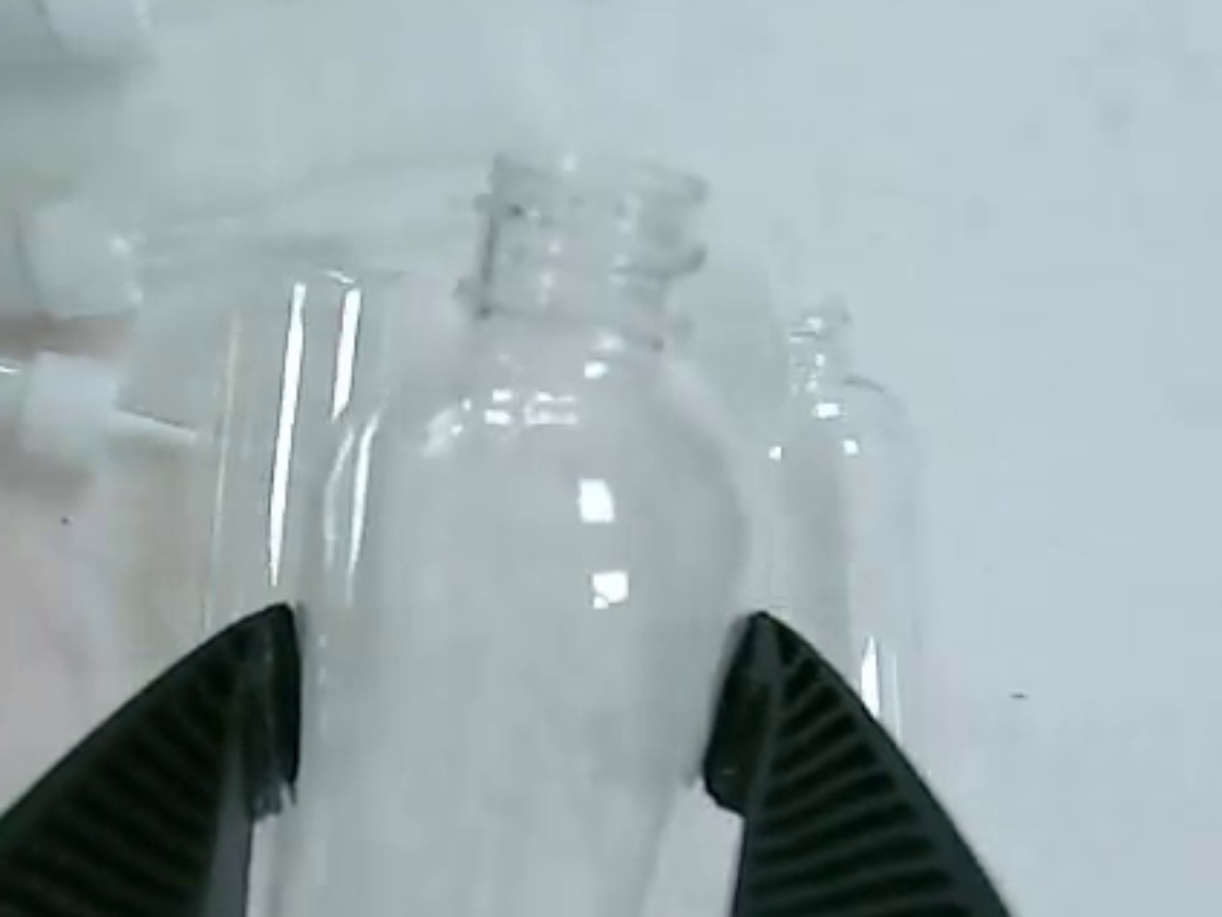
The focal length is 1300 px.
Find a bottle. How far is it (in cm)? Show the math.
Position in the image: (845, 537)
Opposite edges: (777, 522), (916, 519)
Size in the image = √((916 - 777)² + (522 - 519)²) = 139 px
Physical size ≈ 3.0 cm
Distance from the camera = focal length × physical size / size in the image = 1300 × 3.0 / 139 = 28.1 cm
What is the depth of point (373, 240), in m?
0.263
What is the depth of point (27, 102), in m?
0.257
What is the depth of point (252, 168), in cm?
26.0
